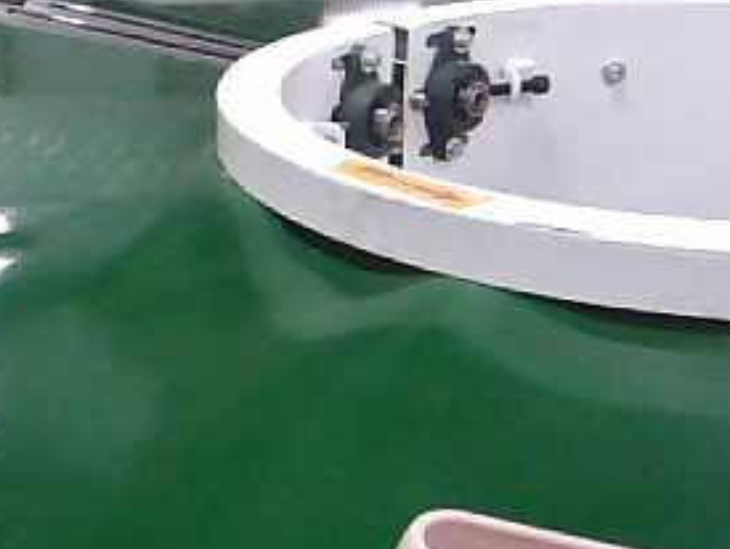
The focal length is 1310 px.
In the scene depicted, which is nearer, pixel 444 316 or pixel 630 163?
pixel 444 316

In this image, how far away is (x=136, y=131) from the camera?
858 millimetres

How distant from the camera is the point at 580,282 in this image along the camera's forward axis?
59.4 cm

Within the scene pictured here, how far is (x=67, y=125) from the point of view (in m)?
0.869

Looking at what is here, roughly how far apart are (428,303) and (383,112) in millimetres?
391

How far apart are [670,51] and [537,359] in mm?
642

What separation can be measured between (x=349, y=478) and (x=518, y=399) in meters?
0.091

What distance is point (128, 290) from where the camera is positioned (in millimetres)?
608

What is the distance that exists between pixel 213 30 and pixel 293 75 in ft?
1.133

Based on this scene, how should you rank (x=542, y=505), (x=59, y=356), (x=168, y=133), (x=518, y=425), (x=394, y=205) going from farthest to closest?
(x=168, y=133) > (x=394, y=205) > (x=59, y=356) > (x=518, y=425) > (x=542, y=505)

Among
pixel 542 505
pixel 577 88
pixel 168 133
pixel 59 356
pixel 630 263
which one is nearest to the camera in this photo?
pixel 542 505

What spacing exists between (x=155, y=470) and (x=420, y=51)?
636 mm

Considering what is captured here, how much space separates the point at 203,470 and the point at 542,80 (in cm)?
71.6

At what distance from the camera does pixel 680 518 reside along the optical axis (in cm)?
44.4

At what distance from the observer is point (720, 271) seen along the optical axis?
577 millimetres

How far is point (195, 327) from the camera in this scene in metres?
0.572

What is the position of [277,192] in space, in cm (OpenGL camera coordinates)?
(-4.6, 4.3, -69.1)

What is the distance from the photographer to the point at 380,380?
52.9cm

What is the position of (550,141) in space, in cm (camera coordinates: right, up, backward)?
(15.3, 10.9, -113.3)

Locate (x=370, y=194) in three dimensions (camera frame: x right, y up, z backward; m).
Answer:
(0.002, 0.038, -0.638)

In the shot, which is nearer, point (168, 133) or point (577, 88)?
point (168, 133)

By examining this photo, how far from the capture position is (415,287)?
619 millimetres

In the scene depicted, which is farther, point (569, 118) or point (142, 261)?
point (569, 118)
